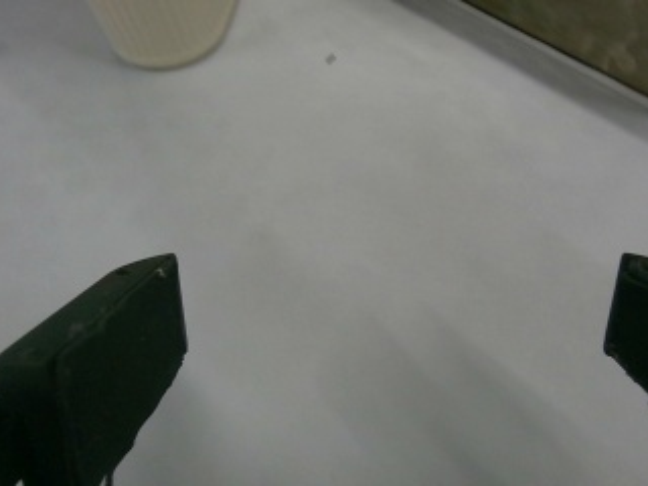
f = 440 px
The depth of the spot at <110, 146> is 19.0 cm.
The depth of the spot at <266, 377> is 13.6 cm.
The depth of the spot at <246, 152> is 18.1 cm.
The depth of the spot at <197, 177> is 17.7 cm.
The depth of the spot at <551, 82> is 18.5 cm.
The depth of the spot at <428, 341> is 13.6 cm.
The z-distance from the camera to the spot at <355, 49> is 20.6 cm.
